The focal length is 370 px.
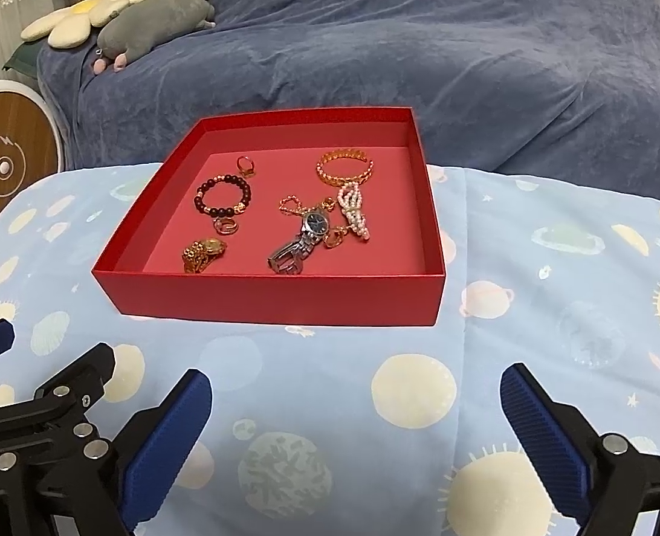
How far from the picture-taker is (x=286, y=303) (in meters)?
0.229

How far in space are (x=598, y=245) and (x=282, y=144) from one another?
0.343 metres

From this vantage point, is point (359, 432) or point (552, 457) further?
point (359, 432)

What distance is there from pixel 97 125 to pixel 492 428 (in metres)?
1.194

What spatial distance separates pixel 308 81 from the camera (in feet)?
2.446

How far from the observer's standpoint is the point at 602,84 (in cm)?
59.5

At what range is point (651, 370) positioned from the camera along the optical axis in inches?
7.11

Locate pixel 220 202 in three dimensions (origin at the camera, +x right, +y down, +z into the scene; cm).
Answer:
(-10.7, -6.3, 35.0)

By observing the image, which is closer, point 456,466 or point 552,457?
point 552,457

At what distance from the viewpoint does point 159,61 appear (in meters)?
0.834

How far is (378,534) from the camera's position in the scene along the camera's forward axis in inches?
5.96

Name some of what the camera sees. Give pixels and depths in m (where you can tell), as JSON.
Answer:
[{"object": "gold watch", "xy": [203, 252], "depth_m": 0.283}, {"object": "dark bead bracelet", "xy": [224, 194]}, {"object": "gold chain bangle", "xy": [345, 166]}, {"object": "silver watch", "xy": [300, 240], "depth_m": 0.288}, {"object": "pearl bracelet", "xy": [354, 211]}, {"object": "shallow red box", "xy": [268, 302], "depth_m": 0.229}]

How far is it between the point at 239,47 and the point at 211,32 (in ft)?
0.935

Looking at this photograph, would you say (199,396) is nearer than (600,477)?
No

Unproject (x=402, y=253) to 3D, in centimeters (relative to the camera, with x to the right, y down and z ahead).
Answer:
(5.5, -1.1, 28.3)

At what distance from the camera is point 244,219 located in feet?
1.077

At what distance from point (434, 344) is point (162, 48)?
114.0 centimetres

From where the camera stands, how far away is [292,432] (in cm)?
19.6
